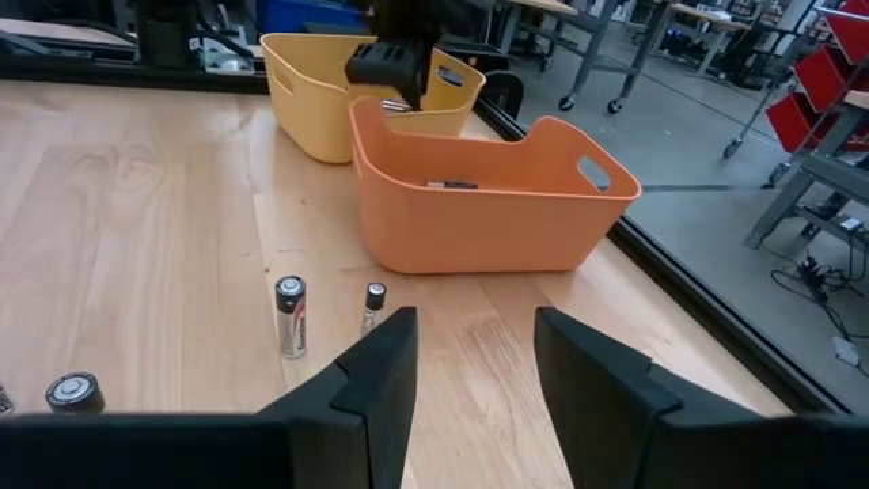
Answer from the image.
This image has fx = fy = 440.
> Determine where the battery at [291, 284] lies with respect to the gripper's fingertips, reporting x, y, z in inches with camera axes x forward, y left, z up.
4.1, 3.2, 0.0
